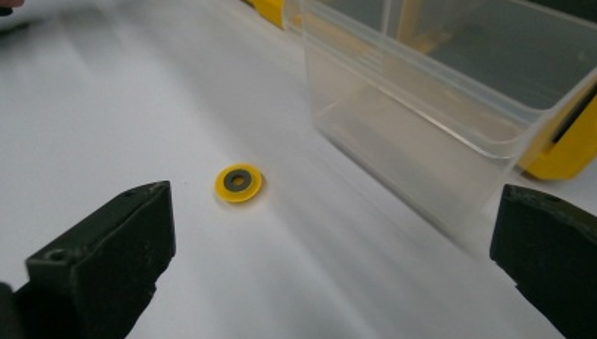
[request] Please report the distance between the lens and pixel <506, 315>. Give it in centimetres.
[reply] 15.2 cm
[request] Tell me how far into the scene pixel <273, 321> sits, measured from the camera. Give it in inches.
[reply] 6.1 in
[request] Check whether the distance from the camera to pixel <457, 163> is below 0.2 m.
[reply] yes
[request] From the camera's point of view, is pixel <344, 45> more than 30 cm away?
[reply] no
